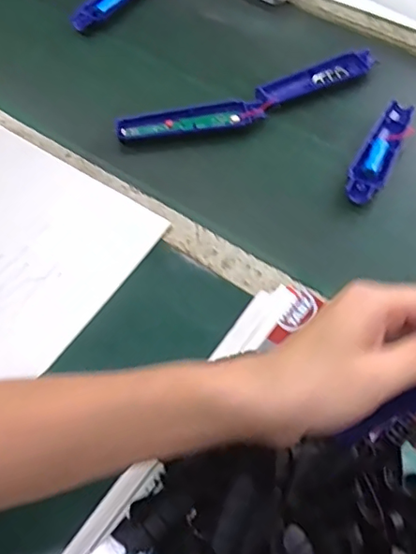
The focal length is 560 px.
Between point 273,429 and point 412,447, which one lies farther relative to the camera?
point 412,447

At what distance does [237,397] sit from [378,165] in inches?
15.68

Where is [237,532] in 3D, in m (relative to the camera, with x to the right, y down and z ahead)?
(0.019, 0.161, 0.380)

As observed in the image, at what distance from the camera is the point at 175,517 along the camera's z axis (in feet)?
1.34

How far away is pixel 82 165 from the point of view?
60.6cm

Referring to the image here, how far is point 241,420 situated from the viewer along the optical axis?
12.04 inches

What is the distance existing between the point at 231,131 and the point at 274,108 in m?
0.06

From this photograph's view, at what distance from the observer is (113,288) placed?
1.747 feet

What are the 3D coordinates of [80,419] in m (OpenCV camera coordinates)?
(-0.070, 0.077, 0.321)

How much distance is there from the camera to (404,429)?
17.66 inches

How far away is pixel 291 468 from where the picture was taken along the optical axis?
1.327 ft

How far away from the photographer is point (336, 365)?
0.991ft

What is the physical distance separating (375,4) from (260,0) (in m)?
0.17

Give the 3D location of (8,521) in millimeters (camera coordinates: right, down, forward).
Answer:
(-147, 179, 441)

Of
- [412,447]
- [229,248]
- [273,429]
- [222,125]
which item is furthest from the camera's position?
[222,125]

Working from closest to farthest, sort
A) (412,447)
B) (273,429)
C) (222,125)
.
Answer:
(273,429) < (412,447) < (222,125)

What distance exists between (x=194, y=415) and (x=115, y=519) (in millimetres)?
167

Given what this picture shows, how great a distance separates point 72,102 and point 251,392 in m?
0.58

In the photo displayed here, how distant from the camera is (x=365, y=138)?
0.63 metres

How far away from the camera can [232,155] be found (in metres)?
0.64

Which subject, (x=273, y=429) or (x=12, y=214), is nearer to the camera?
(x=273, y=429)

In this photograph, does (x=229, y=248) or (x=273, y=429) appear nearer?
(x=273, y=429)
